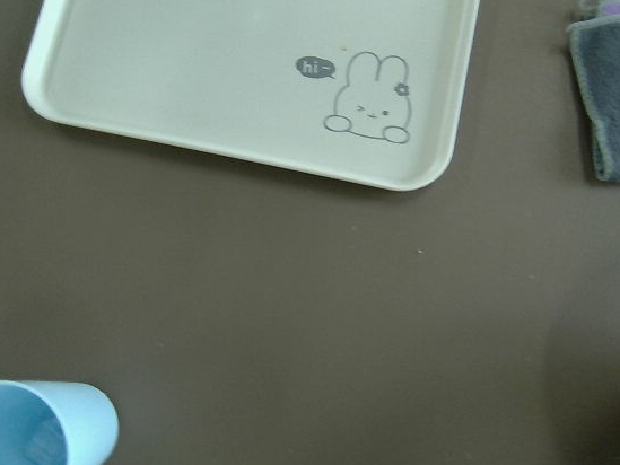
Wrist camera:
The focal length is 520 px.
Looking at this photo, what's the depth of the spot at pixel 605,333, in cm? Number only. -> 33.4
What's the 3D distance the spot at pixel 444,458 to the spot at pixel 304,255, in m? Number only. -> 0.159
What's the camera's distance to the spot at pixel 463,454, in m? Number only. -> 0.327
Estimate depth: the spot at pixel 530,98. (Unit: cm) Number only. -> 36.5
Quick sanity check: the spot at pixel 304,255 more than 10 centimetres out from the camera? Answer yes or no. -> yes
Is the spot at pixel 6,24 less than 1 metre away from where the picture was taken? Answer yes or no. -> yes
